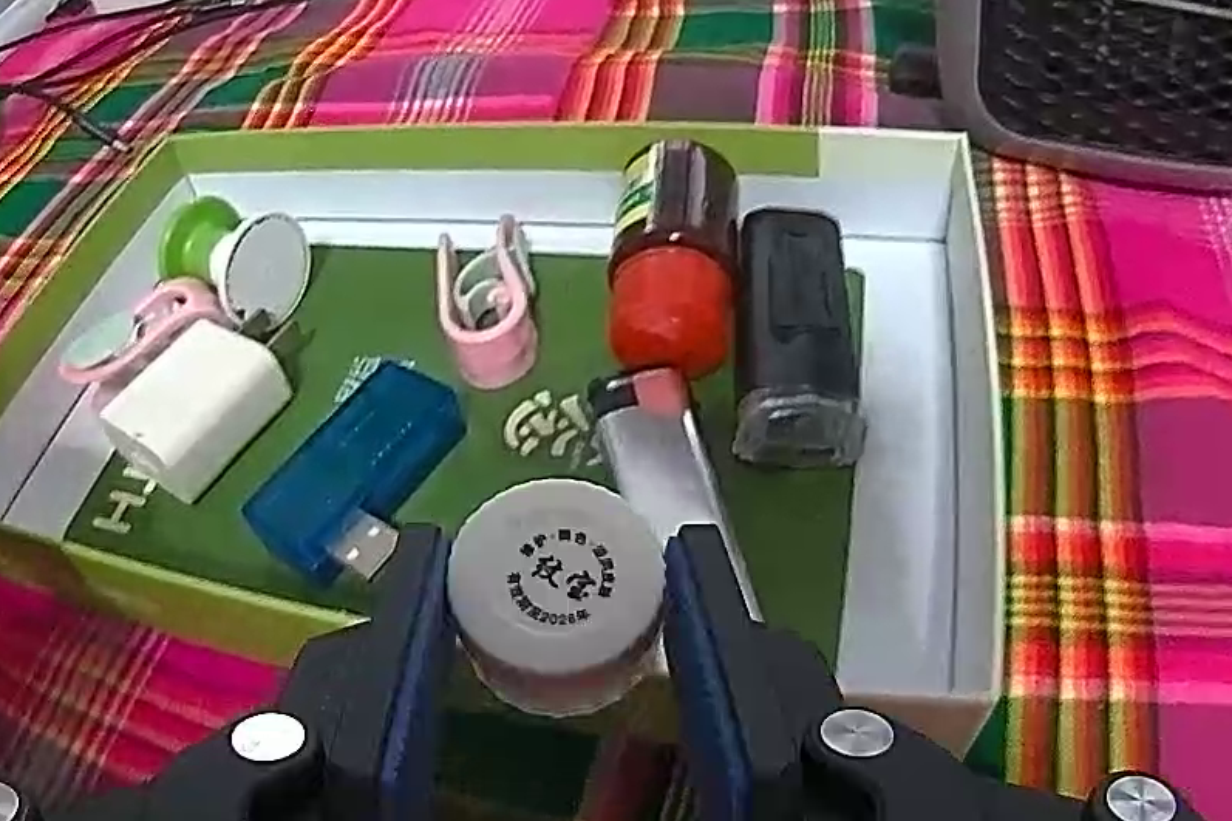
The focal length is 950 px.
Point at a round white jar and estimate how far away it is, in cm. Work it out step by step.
Pixel: (551, 594)
Edges: (555, 478), (555, 716)
Size in pixels = 716 − 478 = 238 px
True size ≈ 3.0 cm
Depth = focal length × true size ÷ size in pixels = 950 × 3.0 ÷ 238 = 12.0 cm
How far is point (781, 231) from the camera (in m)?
0.222
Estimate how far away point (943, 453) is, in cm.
19.3
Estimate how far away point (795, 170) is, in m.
0.236
